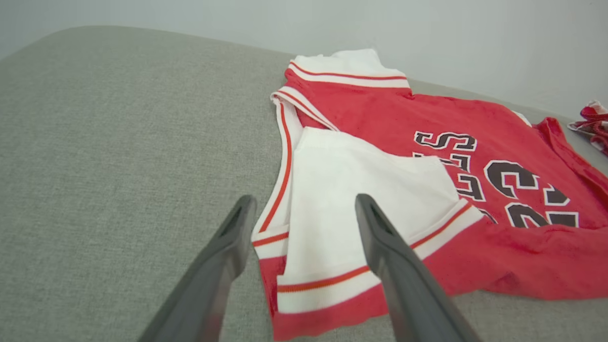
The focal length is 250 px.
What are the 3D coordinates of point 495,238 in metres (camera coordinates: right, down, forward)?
(0.140, 0.049, 0.180)

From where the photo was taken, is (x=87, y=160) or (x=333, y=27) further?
(x=333, y=27)

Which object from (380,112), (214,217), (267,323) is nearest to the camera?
(267,323)

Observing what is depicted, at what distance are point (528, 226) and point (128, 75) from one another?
392mm

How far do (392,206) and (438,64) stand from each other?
0.638m

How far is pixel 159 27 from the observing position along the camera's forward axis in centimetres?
54.9

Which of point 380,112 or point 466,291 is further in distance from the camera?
point 380,112

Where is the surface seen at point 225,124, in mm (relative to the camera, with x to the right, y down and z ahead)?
(-68, -40, 212)

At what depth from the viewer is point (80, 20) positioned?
20.75 inches

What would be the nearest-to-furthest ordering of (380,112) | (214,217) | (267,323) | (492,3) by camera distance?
(267,323) < (214,217) < (380,112) < (492,3)

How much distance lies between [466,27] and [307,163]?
64.4 cm

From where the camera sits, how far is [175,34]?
13.32 inches

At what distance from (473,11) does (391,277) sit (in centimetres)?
72.3

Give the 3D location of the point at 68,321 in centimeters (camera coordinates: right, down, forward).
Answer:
(-11.4, 7.3, 11.3)

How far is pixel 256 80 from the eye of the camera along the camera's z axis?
0.893 ft

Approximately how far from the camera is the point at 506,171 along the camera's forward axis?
24.3cm

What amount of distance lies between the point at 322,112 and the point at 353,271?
146 millimetres

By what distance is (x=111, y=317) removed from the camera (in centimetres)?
11.7

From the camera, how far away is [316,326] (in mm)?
130

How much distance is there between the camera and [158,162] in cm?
17.4

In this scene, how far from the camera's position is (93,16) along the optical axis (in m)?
0.524

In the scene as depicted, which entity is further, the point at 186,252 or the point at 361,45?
the point at 361,45

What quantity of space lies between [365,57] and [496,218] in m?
0.229
